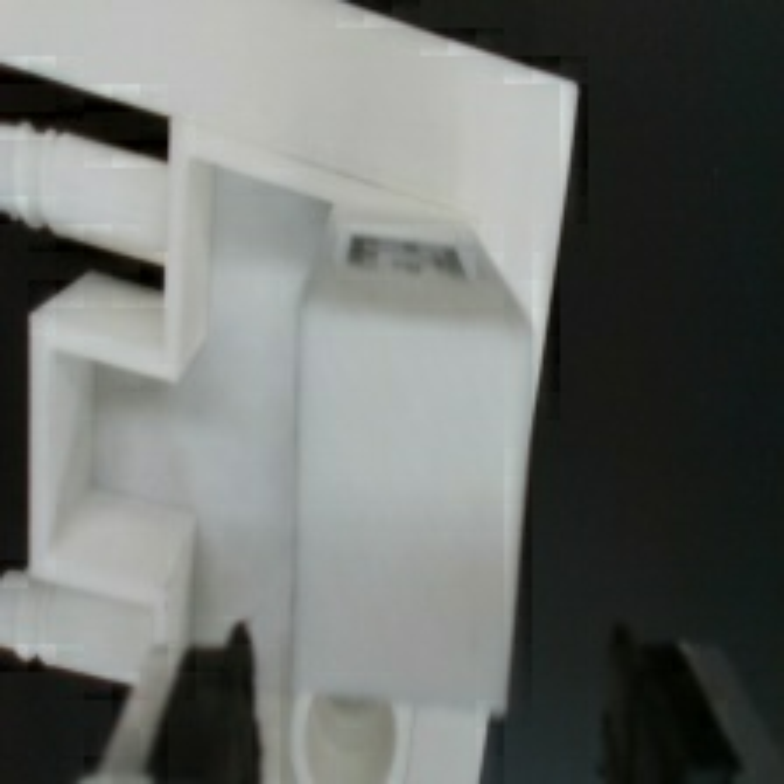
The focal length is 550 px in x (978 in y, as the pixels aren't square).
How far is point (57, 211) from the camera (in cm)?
13.8
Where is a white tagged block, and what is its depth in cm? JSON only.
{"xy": [418, 365], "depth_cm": 7.1}
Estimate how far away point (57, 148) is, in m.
0.136
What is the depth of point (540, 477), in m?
0.177
